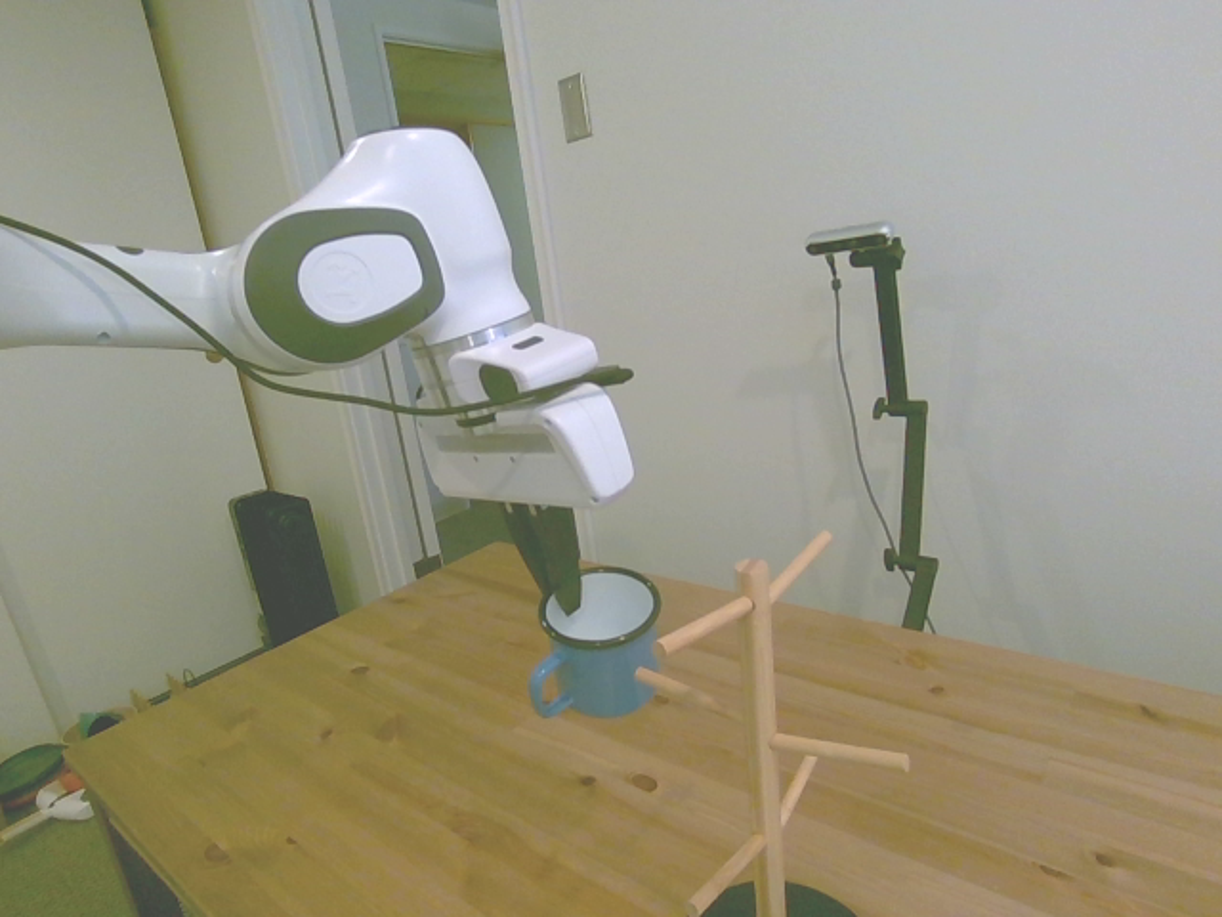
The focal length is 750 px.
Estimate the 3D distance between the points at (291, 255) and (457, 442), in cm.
19.5
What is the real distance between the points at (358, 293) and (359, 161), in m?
0.09
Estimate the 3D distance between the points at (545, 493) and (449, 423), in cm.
10.1
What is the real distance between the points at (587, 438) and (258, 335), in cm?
19.9
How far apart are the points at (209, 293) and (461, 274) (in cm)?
16.8
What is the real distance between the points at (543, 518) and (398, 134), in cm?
26.2
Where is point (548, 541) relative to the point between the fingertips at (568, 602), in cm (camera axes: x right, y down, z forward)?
-1.2, -5.1, -3.7
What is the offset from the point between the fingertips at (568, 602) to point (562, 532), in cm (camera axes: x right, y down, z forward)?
-0.2, -5.7, -3.0
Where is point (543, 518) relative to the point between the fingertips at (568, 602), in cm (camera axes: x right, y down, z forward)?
-1.5, -6.8, -4.4
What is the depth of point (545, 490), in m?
0.50
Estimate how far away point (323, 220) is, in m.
0.41
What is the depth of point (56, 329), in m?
0.44
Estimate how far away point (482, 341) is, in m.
0.48
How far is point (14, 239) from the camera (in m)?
0.41
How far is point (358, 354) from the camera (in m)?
0.44
